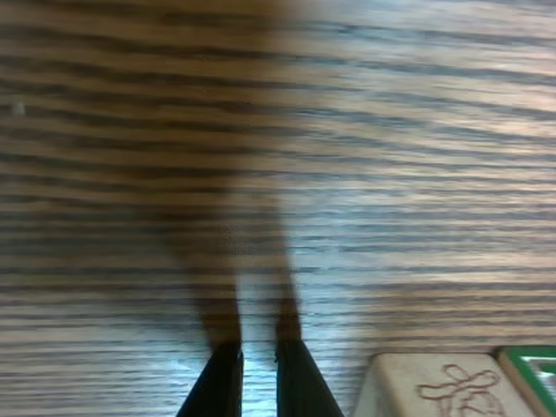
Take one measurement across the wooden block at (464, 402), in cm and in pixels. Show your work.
True size ≈ 3.4 cm
Opposite edges: (359, 402), (524, 402)
Size in the image = 524 - 359 = 165 px
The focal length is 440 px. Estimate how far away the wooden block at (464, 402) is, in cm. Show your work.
Distance = focal length · true size / size in the image = 440 · 3.4 / 165 = 9.1 cm
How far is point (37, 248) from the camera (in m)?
0.079
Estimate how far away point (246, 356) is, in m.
0.096
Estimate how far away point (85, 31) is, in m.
0.063
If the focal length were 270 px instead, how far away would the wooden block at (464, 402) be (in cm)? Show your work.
Distance = focal length · true size / size in the image = 270 · 3.4 / 165 = 5.6 cm
